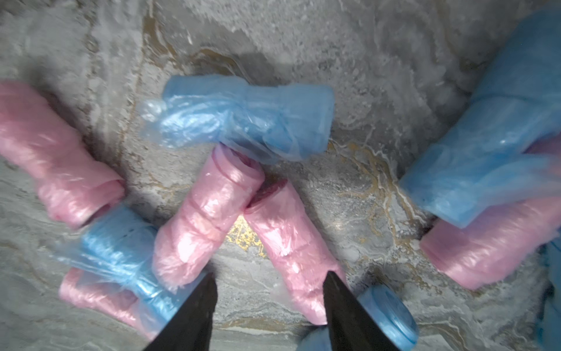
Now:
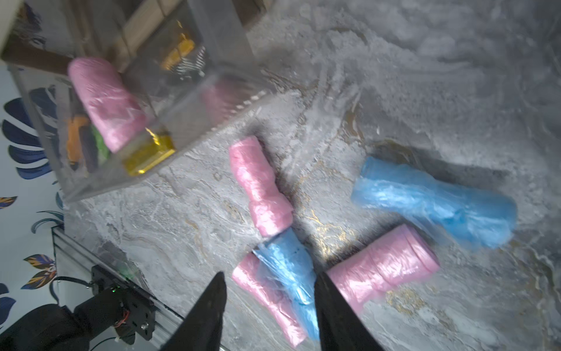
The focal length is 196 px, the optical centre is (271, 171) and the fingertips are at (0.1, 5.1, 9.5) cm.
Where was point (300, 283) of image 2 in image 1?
[139, 274]
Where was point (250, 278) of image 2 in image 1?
[83, 291]
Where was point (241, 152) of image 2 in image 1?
out of view
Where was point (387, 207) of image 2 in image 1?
[198, 135]
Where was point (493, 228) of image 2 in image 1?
[308, 123]
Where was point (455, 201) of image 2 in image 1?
[268, 103]
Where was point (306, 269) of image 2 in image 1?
[147, 252]
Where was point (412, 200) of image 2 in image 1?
[219, 115]
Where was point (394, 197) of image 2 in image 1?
[198, 118]
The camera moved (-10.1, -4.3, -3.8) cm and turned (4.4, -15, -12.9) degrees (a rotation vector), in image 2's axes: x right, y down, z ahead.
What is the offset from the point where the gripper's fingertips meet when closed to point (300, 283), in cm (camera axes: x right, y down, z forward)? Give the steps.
In image 1: (139, 274)
Lens distortion: small
Corrected for the turn = (139, 274) rotated by (-4.4, 15, 12.9) degrees = (182, 254)
Shift in x = 182 - 300 = -118 px
Pixels from centre = 182 - 271 = -89 px
Depth = (focal length · move right - pixels from centre · move ahead) / shift = (196 · (-10.1) - (-89) · (-3.8)) / (-118) = (-1979.6 - 338.2) / (-118) = -2317.8 / (-118) = 19.6 cm
Right of the camera ≈ 2.9 cm
Down from the camera ≈ 10.4 cm
From the fingertips = (right, down, depth) - fingertips = (2.9, 10.4, 19.6) - (0.1, 5.1, 9.5) = (2.8, 5.3, 10.1) cm
Between the fingers? no
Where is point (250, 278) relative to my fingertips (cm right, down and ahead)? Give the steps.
In image 1: (83, 291)
Lens distortion: small
Corrected for the turn = (83, 291) rotated by (-4.4, 15, 12.9) degrees = (140, 253)
Shift in x = 140 - 250 = -110 px
Pixels from centre = 140 - 271 = -131 px
Depth = (focal length · move right - pixels from centre · move ahead) / shift = (196 · (-10.1) - (-131) · (-3.8)) / (-110) = (-1979.6 - 497.8) / (-110) = -2477.4 / (-110) = 22.5 cm
Right of the camera ≈ -2.4 cm
Down from the camera ≈ 11.4 cm
From the fingertips = (right, down, depth) - fingertips = (-2.4, 11.4, 22.5) - (0.1, 5.1, 9.5) = (-2.5, 6.3, 13.0) cm
Between the fingers? no
